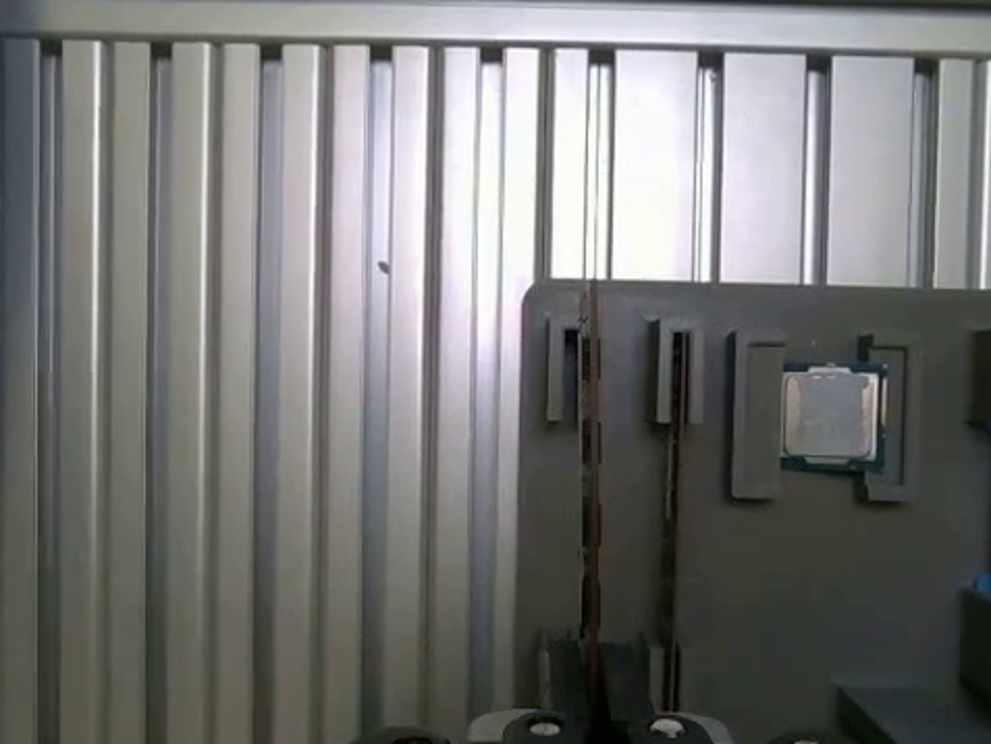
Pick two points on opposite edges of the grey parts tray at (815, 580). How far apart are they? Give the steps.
Physical size ≈ 13.9 cm
Edges: (839, 680), (849, 290)
Size in pixels = sqrt((849 - 839)^2 + (680 - 290)^2) = 390 px
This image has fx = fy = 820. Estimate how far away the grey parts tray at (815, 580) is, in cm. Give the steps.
Distance from the camera = focal length * physical size / size in pixels = 820 * 13.9 / 390 = 29.2 cm
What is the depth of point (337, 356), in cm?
29.5
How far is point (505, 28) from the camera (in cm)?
29.3
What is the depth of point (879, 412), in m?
0.279
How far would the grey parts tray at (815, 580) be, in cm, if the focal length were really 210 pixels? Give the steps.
Distance from the camera = focal length * physical size / size in pixels = 210 * 13.9 / 390 = 7.5 cm
